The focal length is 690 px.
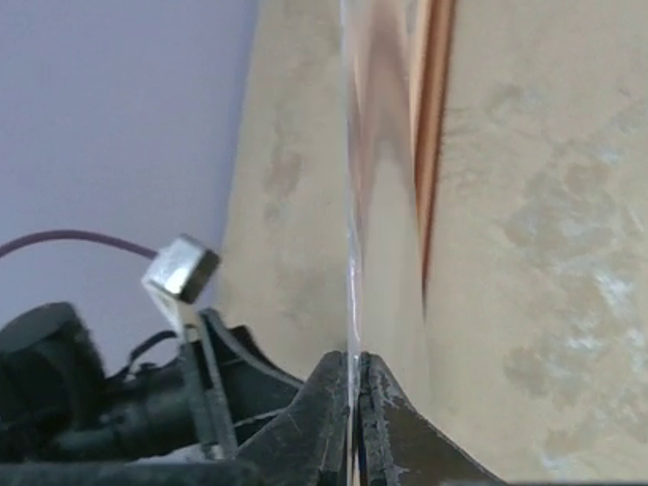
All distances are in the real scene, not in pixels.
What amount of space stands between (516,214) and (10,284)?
56.9cm

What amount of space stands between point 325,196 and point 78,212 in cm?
31.1

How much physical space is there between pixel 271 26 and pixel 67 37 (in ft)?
0.722

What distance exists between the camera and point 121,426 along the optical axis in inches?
18.35

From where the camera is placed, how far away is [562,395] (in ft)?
1.202

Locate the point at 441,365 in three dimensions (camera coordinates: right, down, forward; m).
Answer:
(0.079, 0.082, 0.459)

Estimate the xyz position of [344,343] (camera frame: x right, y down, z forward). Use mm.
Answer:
(18, 83, 574)

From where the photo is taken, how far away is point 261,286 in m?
0.737

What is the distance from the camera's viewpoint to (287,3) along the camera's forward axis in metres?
0.764

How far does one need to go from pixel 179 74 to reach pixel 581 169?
56.7cm

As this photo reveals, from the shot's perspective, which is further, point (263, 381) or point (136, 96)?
point (136, 96)

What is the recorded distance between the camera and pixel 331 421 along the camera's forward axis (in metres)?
0.101

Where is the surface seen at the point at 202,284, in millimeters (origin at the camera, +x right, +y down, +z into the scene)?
(-86, 30, 503)

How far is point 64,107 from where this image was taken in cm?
76.5

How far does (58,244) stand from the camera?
77.5 cm

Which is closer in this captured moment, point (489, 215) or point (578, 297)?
point (578, 297)

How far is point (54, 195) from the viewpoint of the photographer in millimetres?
768

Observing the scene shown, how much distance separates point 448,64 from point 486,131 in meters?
0.073

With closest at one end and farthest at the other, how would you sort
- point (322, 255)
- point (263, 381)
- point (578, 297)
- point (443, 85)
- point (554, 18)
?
1. point (578, 297)
2. point (554, 18)
3. point (263, 381)
4. point (443, 85)
5. point (322, 255)

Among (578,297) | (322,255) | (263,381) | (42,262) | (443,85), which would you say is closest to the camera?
(578,297)

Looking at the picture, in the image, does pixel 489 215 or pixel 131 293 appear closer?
pixel 489 215

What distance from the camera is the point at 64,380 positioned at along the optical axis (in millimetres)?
451

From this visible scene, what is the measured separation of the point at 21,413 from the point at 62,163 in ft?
1.243
